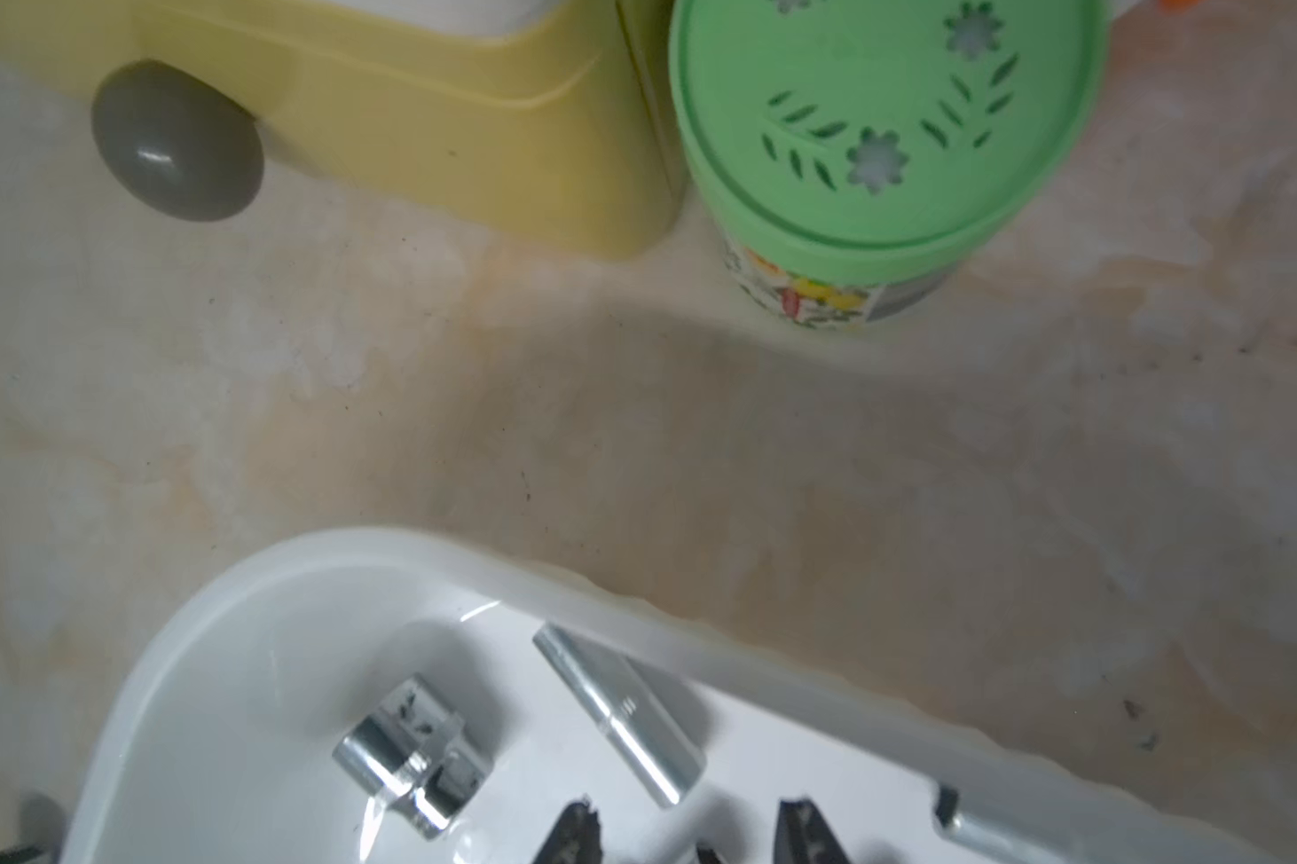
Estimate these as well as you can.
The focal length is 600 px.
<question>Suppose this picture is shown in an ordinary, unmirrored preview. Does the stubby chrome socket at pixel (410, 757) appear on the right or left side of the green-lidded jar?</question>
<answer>left</answer>
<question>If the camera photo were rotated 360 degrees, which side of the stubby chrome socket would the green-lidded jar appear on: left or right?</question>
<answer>right</answer>
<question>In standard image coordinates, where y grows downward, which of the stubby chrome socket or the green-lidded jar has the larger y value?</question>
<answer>the stubby chrome socket</answer>
